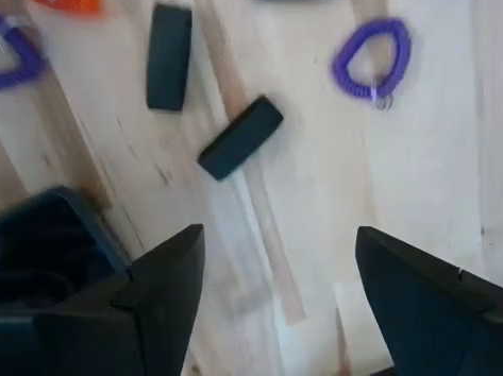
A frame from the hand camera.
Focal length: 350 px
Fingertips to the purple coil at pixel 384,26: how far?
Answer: 17.6 centimetres
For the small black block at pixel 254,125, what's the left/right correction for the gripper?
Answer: 1.0 centimetres to the left
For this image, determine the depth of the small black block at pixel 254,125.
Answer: 21.1 centimetres
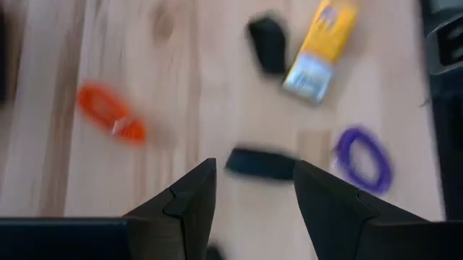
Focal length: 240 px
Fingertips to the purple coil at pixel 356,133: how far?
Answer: 13.3 centimetres
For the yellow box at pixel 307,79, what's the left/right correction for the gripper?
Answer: 5.1 centimetres to the right
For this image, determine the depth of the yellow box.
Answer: 19.4 centimetres
